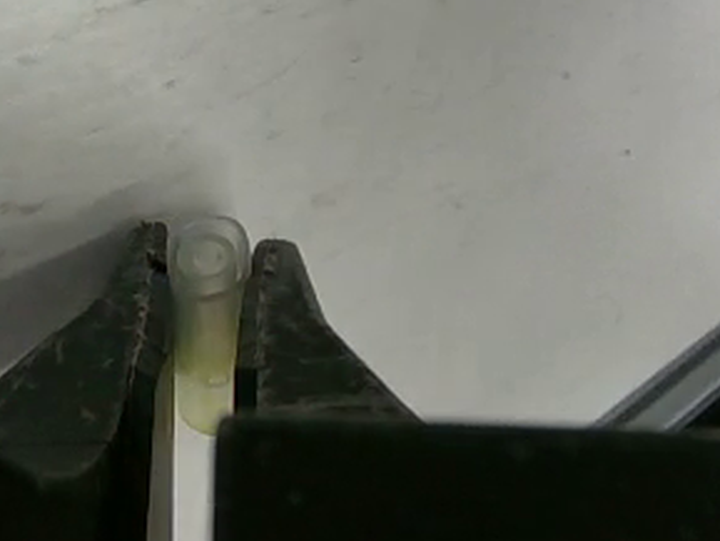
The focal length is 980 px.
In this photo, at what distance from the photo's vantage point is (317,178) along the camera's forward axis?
6.64 inches

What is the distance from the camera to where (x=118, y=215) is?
0.464ft

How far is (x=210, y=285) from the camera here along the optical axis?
132 mm

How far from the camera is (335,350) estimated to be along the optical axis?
10.0 centimetres

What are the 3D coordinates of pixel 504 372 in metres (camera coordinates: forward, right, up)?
(0.256, 0.036, -0.025)

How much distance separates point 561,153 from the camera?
22.3cm

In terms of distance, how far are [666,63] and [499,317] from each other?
0.237 ft

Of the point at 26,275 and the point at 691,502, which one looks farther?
the point at 26,275

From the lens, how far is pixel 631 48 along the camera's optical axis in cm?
22.2

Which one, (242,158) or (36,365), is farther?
(242,158)

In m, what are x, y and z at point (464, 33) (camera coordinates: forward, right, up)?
(0.177, 0.019, 0.043)

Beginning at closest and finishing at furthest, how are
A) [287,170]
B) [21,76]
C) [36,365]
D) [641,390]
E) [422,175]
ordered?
[36,365] < [21,76] < [287,170] < [422,175] < [641,390]

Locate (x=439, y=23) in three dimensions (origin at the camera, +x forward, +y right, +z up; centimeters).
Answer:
(17.1, 1.4, 4.3)

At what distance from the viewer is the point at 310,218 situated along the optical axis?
0.17 metres

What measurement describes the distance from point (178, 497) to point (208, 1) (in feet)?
0.31

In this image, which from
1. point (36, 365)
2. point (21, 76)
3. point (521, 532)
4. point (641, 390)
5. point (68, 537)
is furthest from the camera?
point (641, 390)

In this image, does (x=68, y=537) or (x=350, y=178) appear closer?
(x=68, y=537)

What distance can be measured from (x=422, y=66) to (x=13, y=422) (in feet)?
0.37

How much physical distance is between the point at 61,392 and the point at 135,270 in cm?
3.9

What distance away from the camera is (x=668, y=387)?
341mm

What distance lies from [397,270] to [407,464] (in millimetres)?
166

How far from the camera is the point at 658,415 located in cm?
34.1
